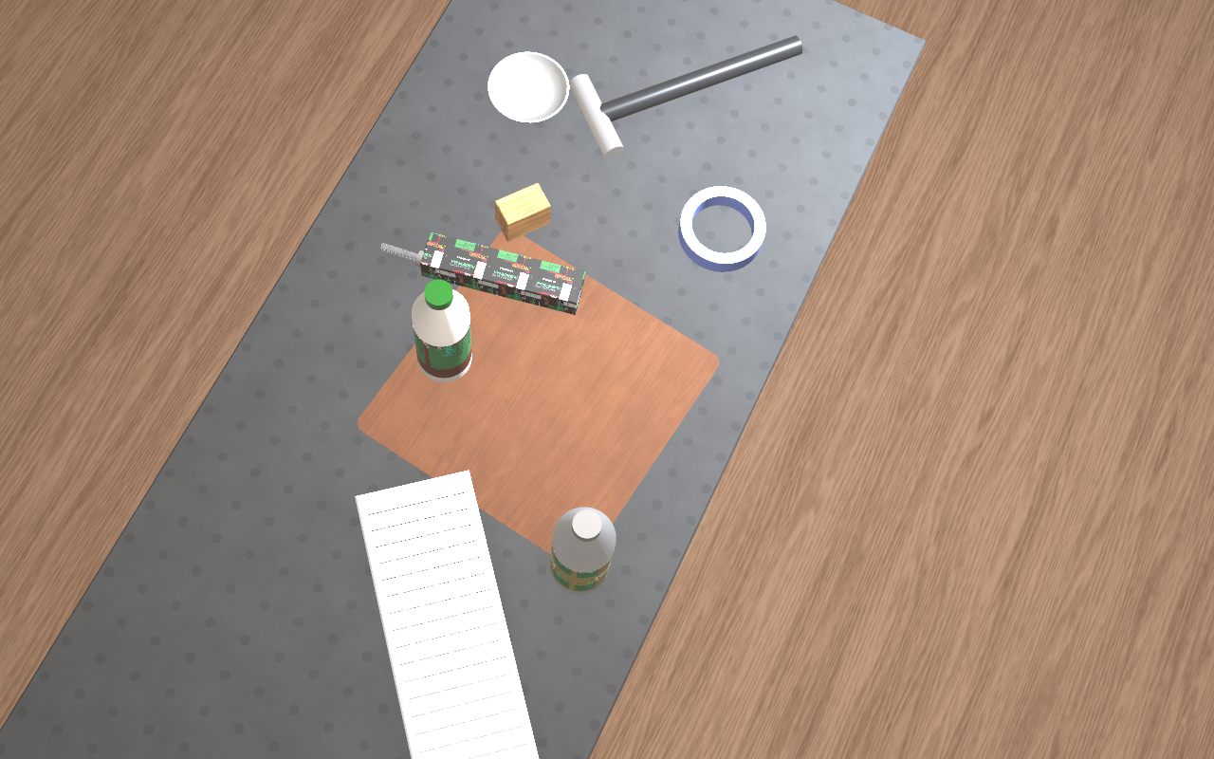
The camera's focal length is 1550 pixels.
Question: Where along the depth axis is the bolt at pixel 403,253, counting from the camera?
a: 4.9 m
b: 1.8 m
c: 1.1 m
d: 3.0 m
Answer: b

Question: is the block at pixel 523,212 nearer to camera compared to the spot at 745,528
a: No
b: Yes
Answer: b

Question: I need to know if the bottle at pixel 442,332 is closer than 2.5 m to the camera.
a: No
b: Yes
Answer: b

